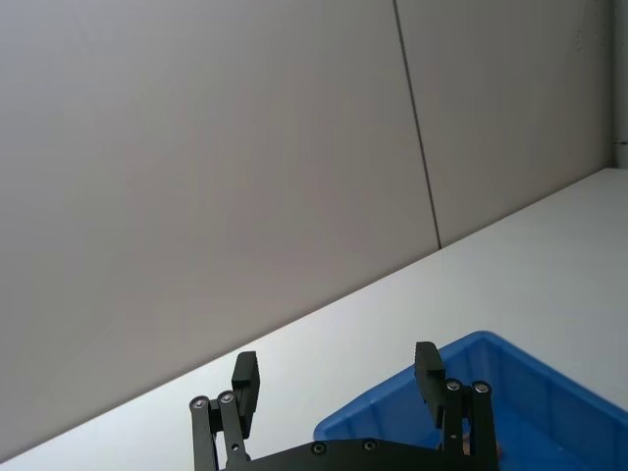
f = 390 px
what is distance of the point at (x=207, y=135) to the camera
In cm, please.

46.4 cm

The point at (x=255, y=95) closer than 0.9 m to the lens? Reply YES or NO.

YES

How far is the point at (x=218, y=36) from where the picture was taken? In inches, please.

17.6 in

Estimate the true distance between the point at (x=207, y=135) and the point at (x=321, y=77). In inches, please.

6.7 in

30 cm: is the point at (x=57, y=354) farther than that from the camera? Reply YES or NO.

YES

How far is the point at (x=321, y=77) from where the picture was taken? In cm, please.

50.8 cm

